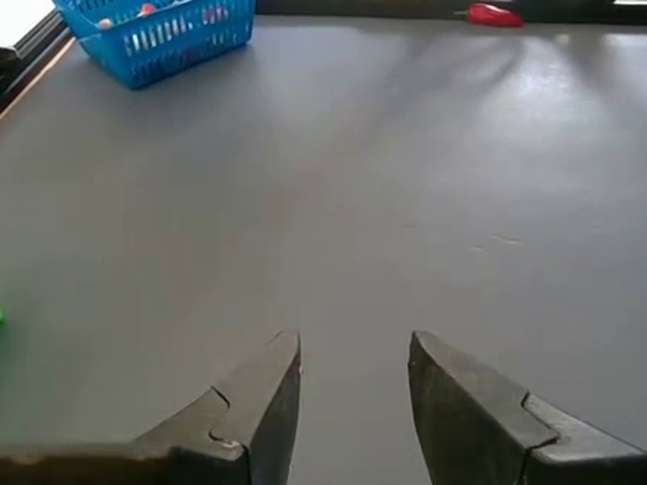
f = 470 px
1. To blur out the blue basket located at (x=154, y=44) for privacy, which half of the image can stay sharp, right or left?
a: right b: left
a
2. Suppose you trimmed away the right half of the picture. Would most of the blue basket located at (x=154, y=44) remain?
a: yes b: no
a
